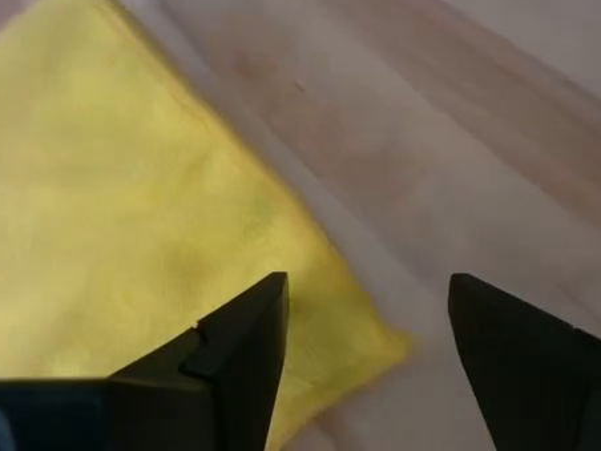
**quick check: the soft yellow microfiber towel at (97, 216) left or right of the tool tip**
left

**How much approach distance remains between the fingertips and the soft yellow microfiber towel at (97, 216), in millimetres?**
about 41 mm

